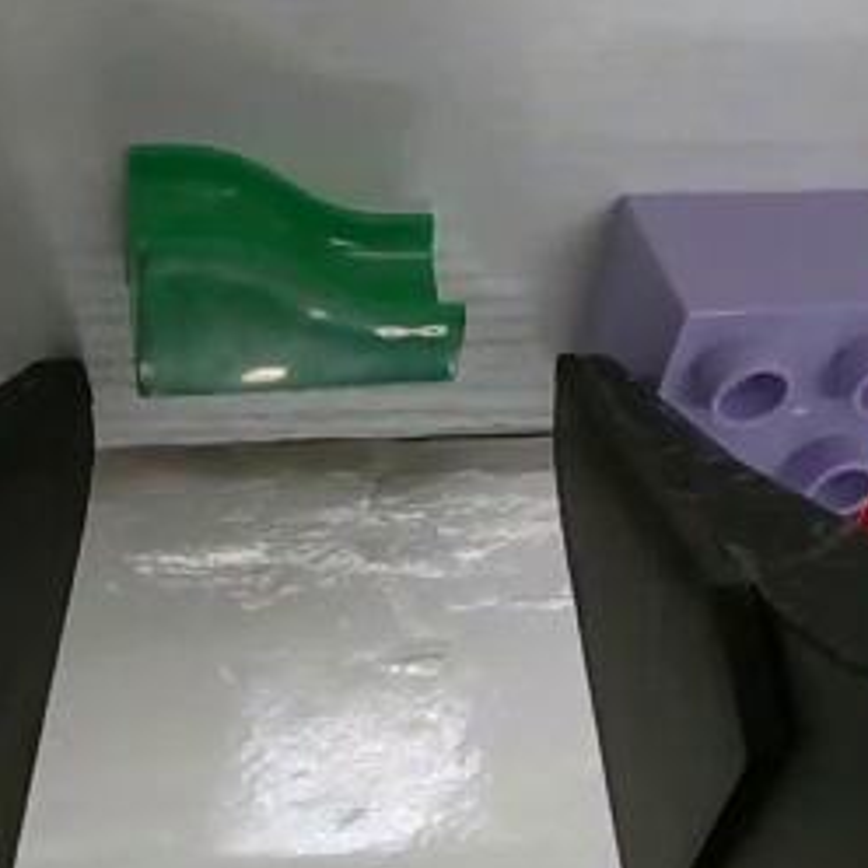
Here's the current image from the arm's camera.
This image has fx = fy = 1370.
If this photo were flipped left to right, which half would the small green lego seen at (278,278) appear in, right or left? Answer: right
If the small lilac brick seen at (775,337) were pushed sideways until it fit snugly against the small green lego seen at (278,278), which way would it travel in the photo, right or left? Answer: left
